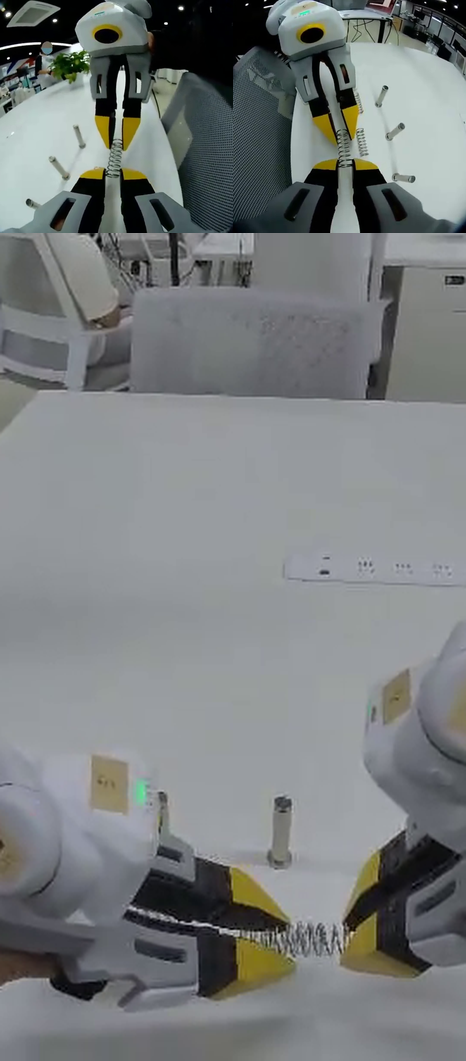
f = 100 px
depth of the loose spring at (362, 141)
Give it in m. Format: JSON
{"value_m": 0.192}
depth of point (414, 150)
Give it in m. Format: JSON
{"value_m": 0.181}
depth of point (339, 86)
Give it in m. Format: JSON
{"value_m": 0.125}
depth of point (260, 105)
Give it in m. Format: JSON
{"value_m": 0.153}
depth of point (393, 156)
Give it in m. Format: JSON
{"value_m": 0.177}
depth of point (285, 43)
Give it in m. Format: JSON
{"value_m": 0.066}
